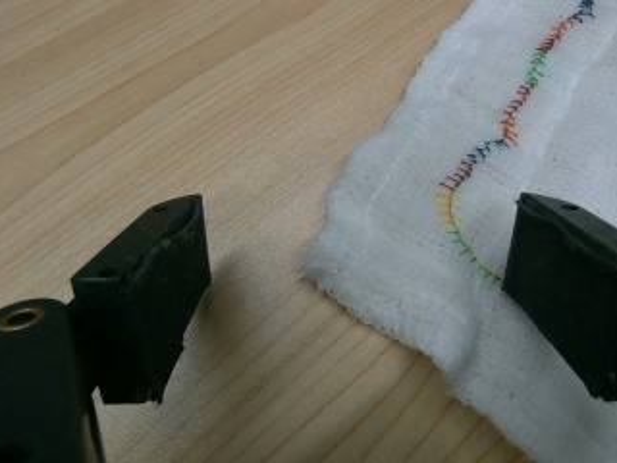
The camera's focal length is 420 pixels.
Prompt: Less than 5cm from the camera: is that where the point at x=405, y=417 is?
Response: Nope.

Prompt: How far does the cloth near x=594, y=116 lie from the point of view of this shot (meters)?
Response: 0.120m.

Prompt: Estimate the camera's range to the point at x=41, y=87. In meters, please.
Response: 0.136m.

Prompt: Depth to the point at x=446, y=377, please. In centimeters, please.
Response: 9.3cm.

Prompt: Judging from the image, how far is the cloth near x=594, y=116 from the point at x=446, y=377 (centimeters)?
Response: 9.0cm.

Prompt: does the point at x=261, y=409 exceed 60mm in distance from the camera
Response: Yep.

